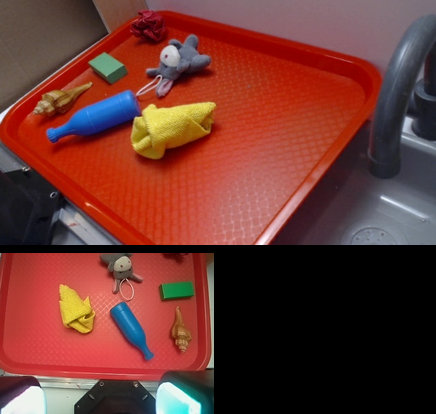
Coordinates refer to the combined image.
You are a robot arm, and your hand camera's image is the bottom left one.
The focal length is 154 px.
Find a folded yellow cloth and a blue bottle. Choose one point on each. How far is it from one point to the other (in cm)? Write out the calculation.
Folded yellow cloth: at (76, 308), depth: about 26.9 cm
Blue bottle: at (130, 328), depth: about 25.9 cm
Gap in the image plane: about 10.0 cm
Depth gap = 26.9 - 25.9 = 1.0 cm
Distance = sqrt(gap in the image plane^2 + depth gap^2) = sqrt(10.0^2 + 1.0^2) = 10.0 cm
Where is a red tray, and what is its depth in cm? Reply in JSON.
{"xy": [6, 300], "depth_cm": 30.1}
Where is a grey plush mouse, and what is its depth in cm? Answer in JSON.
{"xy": [121, 264], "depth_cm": 27.3}
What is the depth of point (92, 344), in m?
0.29
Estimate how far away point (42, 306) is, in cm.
29.9
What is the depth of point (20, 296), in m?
0.30
